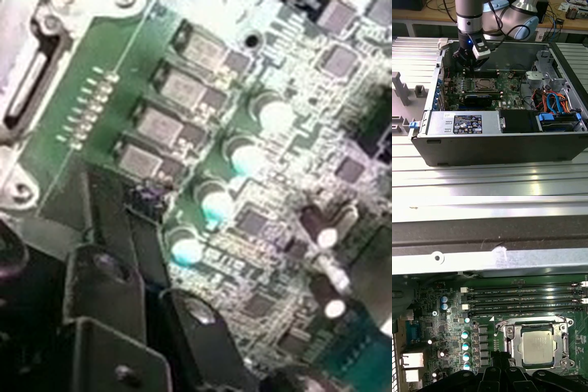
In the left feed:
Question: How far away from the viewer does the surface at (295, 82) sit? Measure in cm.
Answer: around 20.7 cm

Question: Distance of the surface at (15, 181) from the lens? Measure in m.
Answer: around 0.204 m

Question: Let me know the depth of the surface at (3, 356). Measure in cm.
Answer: around 10.8 cm

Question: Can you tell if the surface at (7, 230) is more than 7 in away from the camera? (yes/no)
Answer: no

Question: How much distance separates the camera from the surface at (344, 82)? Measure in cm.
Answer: around 20.9 cm

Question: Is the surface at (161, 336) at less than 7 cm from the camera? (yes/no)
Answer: no

